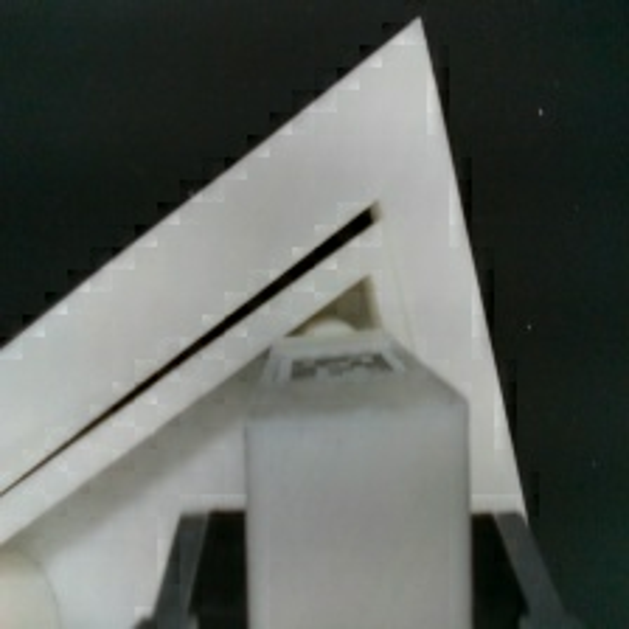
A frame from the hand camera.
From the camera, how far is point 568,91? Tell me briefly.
Point 568,91 appears at a camera distance of 14.9 cm.

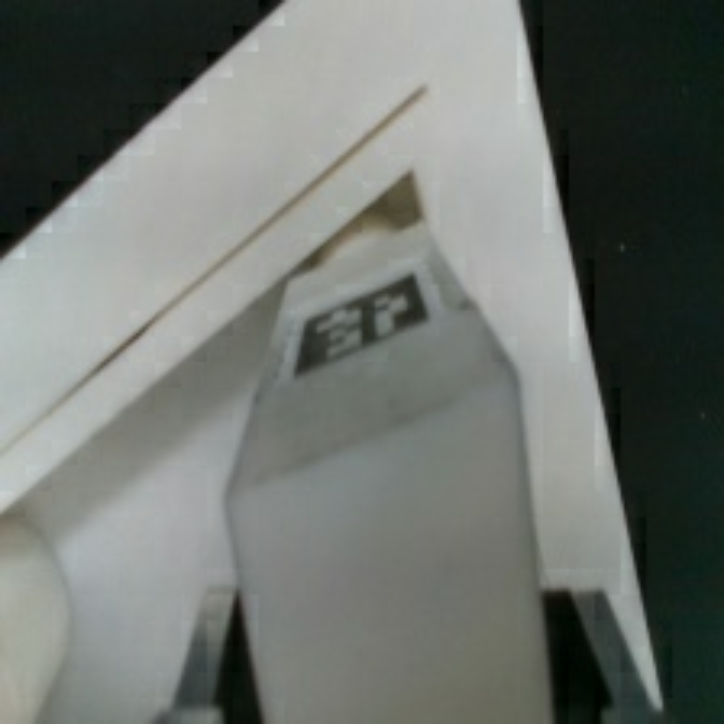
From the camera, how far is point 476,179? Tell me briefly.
Point 476,179 appears at a camera distance of 10.8 cm.

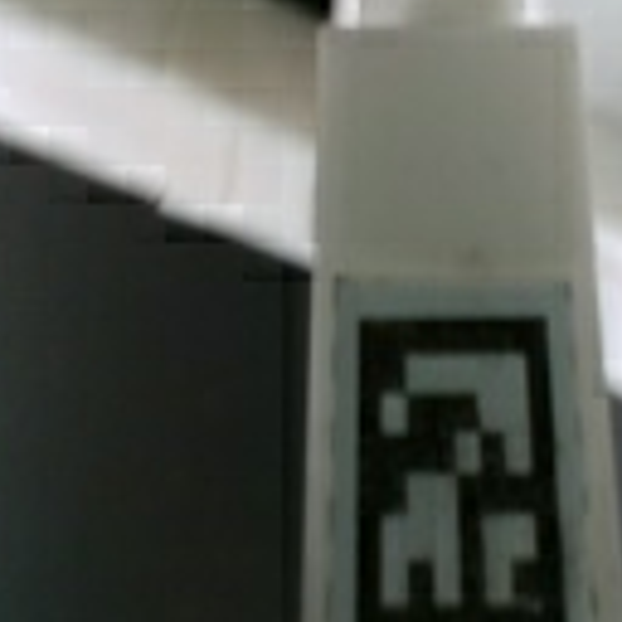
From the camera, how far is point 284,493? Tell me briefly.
Point 284,493 appears at a camera distance of 27.3 cm.

